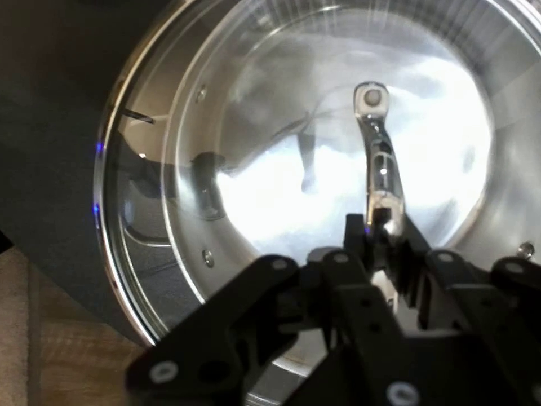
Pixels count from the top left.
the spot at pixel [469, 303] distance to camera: 3.7 in
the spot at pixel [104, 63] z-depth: 12.3 in
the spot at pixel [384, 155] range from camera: 6.3 in
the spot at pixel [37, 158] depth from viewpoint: 13.1 in
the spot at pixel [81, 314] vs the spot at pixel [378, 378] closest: The spot at pixel [378, 378]
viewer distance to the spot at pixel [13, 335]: 47.8 in
